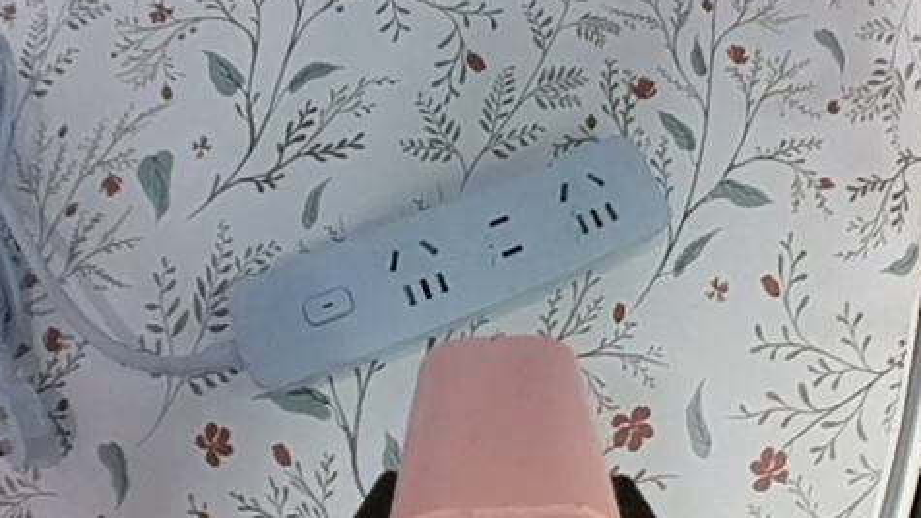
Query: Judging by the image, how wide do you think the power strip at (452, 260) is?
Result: approximately 4.5 centimeters
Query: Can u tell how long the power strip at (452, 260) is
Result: approximately 17.3 centimeters
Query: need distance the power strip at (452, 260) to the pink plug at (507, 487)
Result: approximately 17.8 centimeters
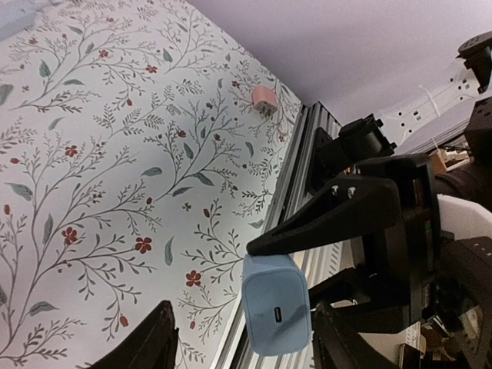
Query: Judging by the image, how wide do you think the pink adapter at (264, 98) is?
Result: approximately 4.6 centimeters
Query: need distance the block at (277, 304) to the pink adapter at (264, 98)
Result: approximately 39.4 centimeters
